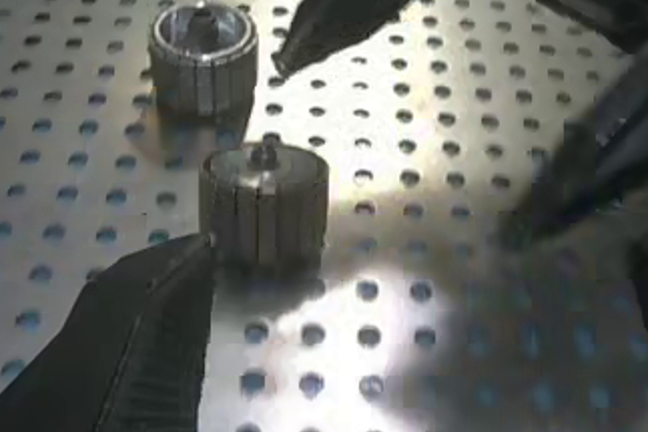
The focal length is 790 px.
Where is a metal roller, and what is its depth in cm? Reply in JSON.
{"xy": [265, 191], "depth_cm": 19.9}
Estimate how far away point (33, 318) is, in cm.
20.5
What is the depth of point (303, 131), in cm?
26.3
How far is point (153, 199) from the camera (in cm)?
23.7
